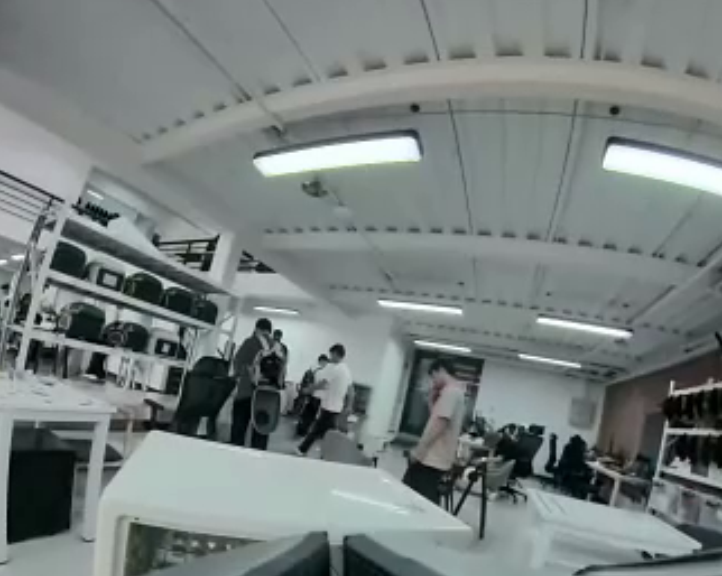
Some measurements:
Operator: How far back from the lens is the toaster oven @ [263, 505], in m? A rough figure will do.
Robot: 0.28 m.
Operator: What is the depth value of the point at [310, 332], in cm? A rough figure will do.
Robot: 527 cm.
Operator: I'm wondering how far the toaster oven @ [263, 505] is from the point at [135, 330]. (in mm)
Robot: 2775 mm.
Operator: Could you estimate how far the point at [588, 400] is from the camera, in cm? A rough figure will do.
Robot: 461 cm.
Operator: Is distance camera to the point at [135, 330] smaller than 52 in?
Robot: No.
